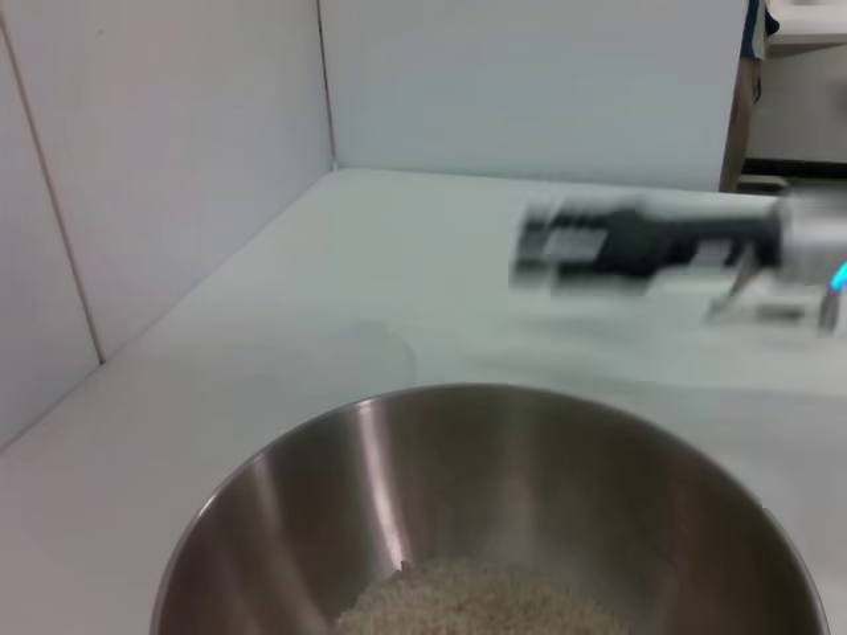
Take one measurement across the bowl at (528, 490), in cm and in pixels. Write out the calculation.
Actual span ≈ 20.9 cm
Edge pixels: (203, 509), (764, 509)
Span in the image = 764 - 203 = 561 px
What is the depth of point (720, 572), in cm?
31.6
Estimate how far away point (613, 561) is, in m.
0.361
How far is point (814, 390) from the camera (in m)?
0.502
